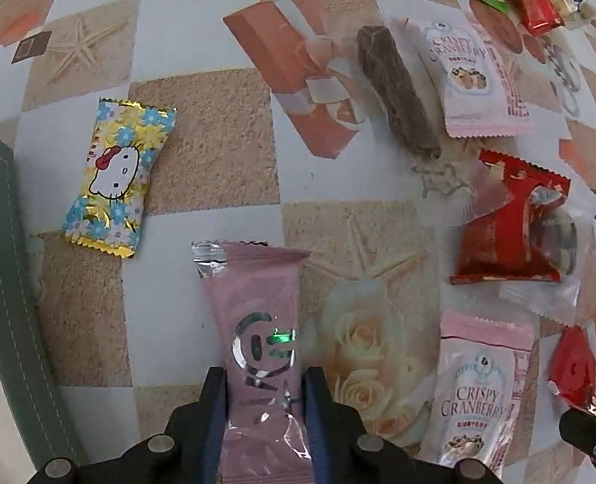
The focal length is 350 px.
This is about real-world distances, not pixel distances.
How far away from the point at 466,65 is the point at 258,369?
0.16 metres

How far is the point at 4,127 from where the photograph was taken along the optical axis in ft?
0.39

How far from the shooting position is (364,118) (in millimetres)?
141

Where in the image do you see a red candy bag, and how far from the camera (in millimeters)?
[513,222], 112 millimeters

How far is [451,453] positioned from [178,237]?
0.14 meters

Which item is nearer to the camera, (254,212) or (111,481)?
(111,481)

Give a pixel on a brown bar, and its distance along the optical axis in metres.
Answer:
(395, 88), 0.139 metres

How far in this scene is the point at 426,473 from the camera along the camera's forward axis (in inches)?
2.56

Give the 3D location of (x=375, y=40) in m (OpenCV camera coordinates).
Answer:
(0.037, -0.094, 0.137)

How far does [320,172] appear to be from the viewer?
134mm

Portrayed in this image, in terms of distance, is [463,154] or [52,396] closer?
[52,396]

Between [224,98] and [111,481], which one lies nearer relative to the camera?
[111,481]

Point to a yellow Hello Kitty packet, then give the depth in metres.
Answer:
(112, 172), 0.115 metres

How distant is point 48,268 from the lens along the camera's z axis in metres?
0.11

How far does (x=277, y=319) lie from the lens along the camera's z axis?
11.6cm

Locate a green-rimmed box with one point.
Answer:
(3, 268)

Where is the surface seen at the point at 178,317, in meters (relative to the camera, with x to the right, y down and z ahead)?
(-0.044, 0.027, 0.119)

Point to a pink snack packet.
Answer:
(258, 335)

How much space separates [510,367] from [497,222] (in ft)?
0.20

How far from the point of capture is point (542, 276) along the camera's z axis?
108 millimetres

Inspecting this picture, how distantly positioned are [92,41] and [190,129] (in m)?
0.08

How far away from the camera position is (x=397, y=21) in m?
0.15

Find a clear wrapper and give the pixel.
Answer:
(547, 291)
